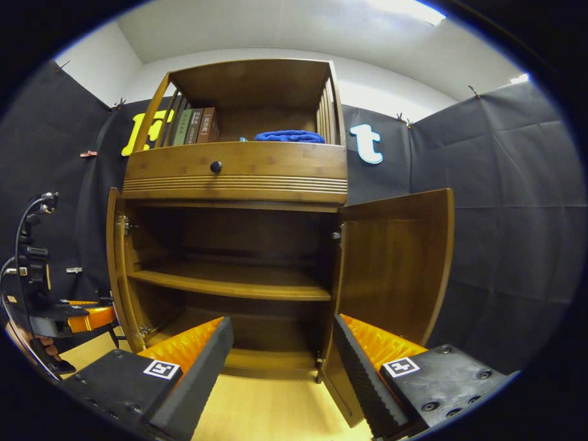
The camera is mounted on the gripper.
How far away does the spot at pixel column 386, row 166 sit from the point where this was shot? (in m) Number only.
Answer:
1.044
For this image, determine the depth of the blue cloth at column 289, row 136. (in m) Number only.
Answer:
0.513
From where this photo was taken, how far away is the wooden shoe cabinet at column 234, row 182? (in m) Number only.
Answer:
0.407
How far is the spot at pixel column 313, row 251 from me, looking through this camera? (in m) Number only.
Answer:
0.819
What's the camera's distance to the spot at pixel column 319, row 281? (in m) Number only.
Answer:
0.573
